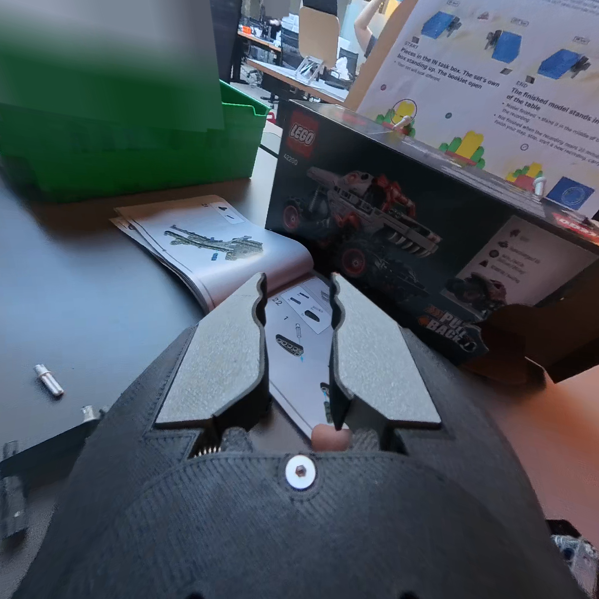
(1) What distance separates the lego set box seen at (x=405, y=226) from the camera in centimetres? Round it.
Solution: The lego set box seen at (x=405, y=226) sits about 21 cm away.
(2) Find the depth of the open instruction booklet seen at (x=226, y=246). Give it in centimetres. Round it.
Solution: It's 25 cm away.
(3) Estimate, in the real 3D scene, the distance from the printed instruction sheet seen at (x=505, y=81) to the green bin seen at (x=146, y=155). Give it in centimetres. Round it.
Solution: approx 40 cm
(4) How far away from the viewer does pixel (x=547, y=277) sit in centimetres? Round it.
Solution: The depth is 18 cm.
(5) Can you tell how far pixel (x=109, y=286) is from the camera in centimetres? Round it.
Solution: 21 cm.
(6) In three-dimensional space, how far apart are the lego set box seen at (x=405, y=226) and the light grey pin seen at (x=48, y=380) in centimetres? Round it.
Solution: It comes to 27 cm.
